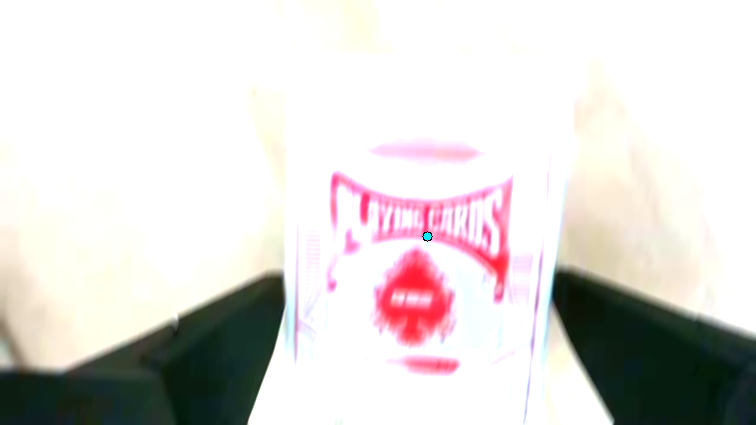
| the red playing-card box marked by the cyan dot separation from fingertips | 22 millimeters |
